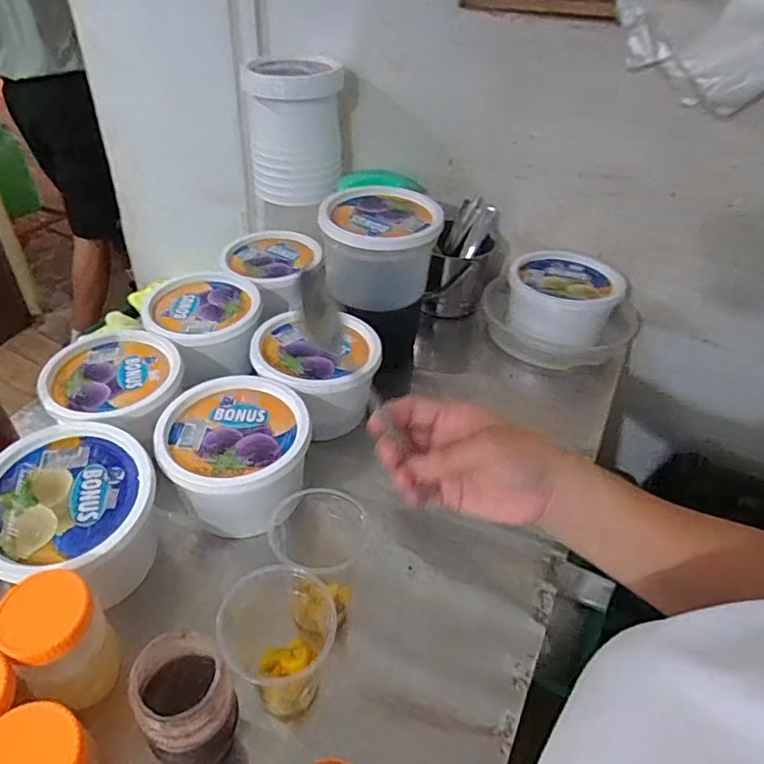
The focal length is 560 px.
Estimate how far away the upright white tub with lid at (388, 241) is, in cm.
82.6
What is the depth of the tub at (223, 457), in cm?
65.7
